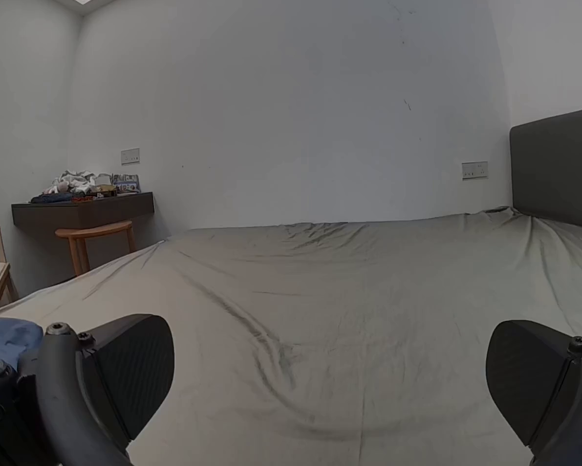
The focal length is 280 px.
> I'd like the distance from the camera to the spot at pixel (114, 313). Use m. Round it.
Maybe 0.6 metres.
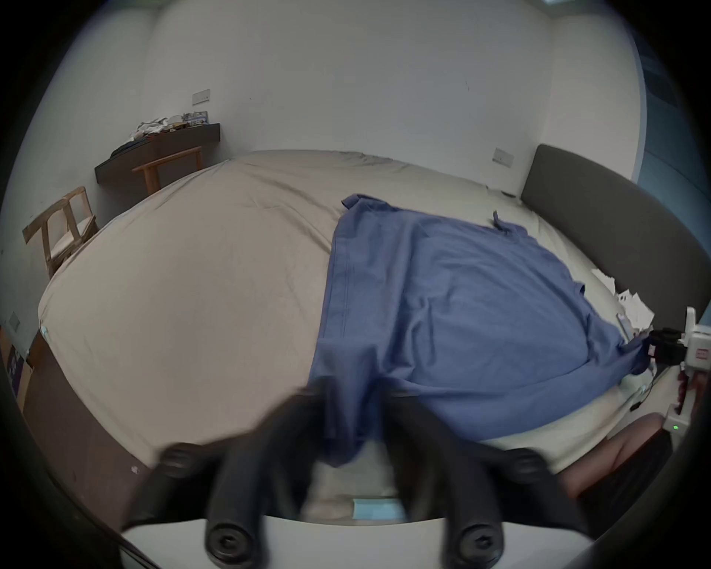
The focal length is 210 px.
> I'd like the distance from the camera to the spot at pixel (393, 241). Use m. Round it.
Maybe 0.3 metres.
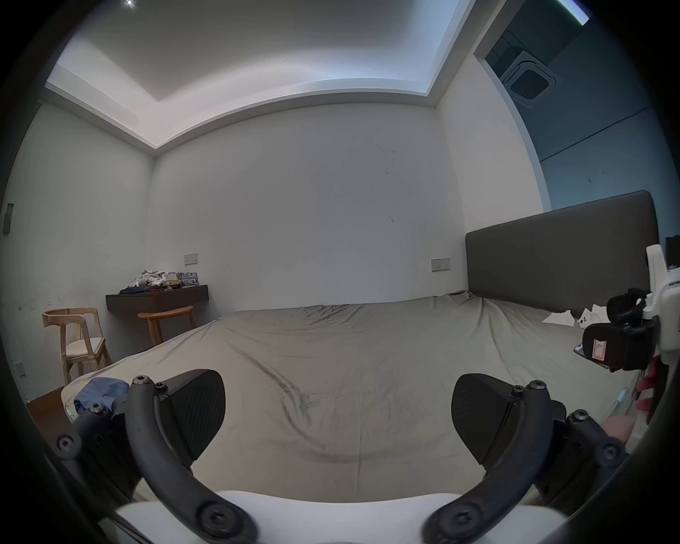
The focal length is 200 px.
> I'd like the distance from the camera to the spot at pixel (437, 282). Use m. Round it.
Maybe 1.5 metres.
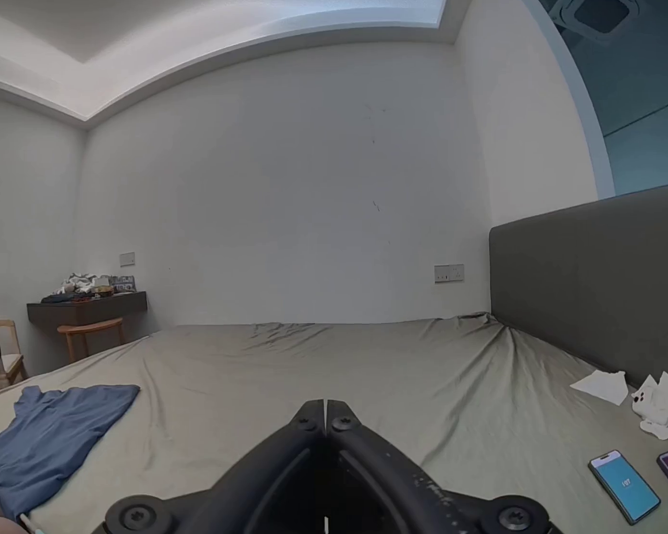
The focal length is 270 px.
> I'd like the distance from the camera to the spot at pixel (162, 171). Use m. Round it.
Maybe 1.6 metres.
